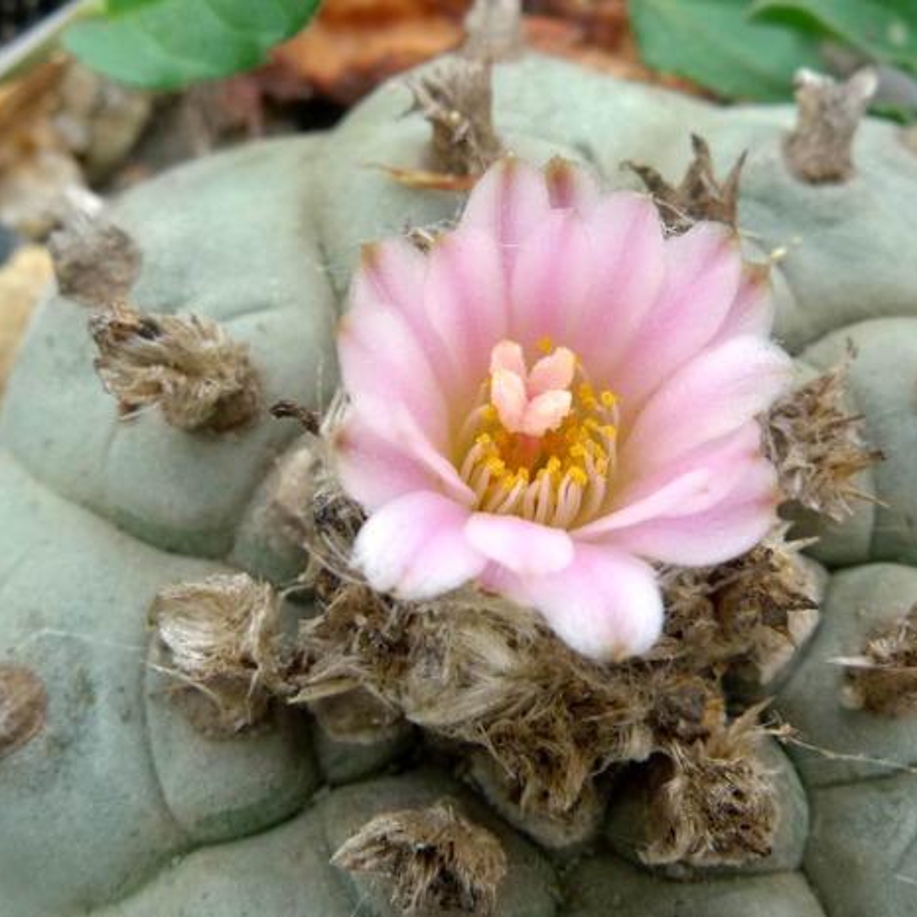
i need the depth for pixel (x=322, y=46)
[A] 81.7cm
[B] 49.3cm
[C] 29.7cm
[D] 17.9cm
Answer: D
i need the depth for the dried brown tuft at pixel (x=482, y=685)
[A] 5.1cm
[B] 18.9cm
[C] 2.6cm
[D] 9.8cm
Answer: D
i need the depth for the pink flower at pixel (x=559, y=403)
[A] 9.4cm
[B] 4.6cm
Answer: A
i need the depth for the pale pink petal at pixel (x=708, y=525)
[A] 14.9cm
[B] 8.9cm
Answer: B
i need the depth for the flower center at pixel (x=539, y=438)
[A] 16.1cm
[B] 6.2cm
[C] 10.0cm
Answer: C
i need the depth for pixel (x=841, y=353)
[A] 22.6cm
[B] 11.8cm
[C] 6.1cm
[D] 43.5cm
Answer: B
